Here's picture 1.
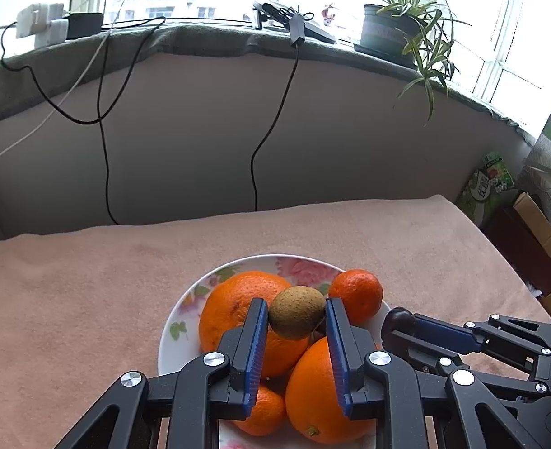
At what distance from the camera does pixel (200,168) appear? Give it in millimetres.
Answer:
405 millimetres
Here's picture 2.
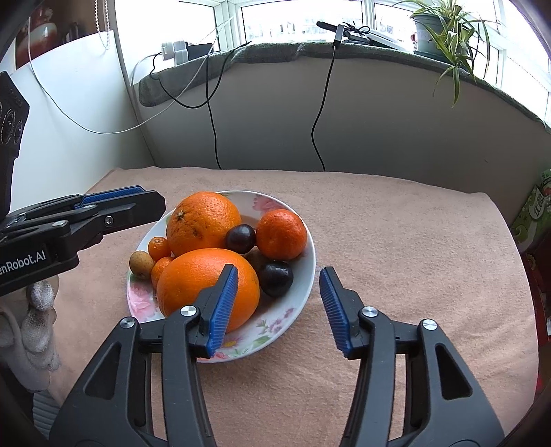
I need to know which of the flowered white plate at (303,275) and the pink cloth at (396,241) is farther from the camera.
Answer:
The pink cloth
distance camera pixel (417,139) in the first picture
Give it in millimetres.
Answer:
524 millimetres
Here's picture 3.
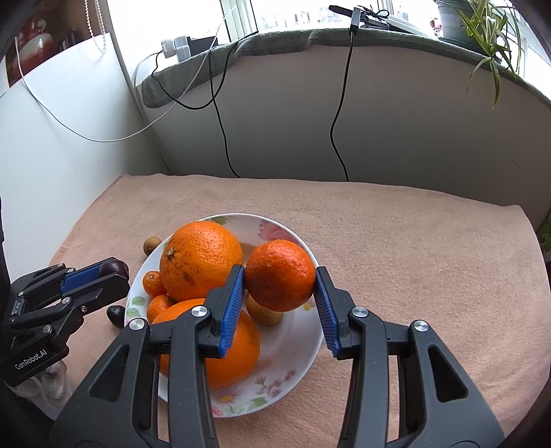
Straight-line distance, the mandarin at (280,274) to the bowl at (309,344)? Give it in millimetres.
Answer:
56 millimetres
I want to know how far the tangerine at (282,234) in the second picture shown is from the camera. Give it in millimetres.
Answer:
153 millimetres
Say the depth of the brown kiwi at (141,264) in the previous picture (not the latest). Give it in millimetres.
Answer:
158 millimetres
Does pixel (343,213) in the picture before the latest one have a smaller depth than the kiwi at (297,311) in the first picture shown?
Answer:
No
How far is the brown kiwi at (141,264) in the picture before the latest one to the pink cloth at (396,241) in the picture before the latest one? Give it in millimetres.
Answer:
252 millimetres
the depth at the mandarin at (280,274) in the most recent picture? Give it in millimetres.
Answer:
102 millimetres
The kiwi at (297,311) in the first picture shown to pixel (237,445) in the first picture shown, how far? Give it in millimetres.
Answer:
100 millimetres
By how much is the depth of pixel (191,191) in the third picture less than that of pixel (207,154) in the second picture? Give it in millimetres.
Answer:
187 millimetres
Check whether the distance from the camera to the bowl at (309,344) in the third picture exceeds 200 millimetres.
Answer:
No
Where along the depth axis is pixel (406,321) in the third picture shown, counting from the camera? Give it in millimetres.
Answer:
130 millimetres
